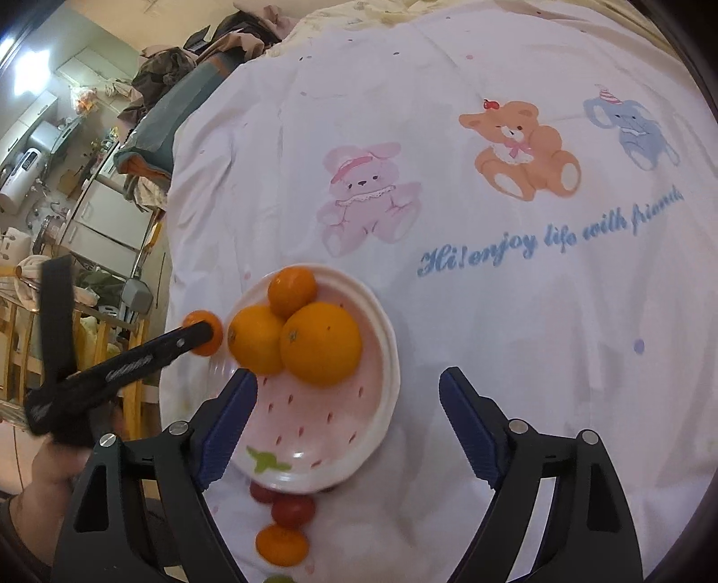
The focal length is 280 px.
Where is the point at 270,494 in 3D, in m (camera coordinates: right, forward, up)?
(-0.067, 0.190, -0.171)

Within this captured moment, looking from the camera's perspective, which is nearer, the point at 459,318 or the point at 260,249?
the point at 459,318

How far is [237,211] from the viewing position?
1.128 feet

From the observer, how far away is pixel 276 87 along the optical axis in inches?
18.01

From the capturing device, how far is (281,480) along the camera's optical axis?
0.185m

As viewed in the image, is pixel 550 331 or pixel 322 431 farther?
pixel 322 431

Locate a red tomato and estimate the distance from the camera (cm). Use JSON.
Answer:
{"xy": [292, 511], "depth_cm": 17.4}

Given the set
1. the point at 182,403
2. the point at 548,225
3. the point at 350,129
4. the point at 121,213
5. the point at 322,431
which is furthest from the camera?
the point at 121,213

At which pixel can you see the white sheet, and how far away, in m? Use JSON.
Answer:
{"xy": [494, 314], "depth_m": 0.169}

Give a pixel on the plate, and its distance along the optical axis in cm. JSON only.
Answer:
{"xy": [329, 426], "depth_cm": 21.0}

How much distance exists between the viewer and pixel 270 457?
0.691 feet

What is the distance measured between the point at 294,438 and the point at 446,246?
205 millimetres

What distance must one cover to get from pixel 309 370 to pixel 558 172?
0.861ft

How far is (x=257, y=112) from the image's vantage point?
455mm

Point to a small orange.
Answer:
[282,545]

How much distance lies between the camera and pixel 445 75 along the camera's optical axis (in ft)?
0.851

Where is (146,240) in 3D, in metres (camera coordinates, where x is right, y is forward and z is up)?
(-1.833, 1.987, 0.526)

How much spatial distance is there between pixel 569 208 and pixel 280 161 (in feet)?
1.108

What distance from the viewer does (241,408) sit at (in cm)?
9.1

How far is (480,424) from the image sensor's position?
0.072 m

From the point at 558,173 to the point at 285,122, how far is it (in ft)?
1.120
